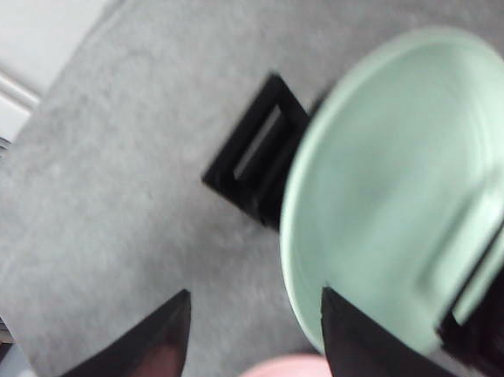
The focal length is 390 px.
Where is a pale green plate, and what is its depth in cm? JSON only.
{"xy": [408, 173], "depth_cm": 24.4}
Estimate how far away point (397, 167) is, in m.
0.238
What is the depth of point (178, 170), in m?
0.473
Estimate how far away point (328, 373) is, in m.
0.302
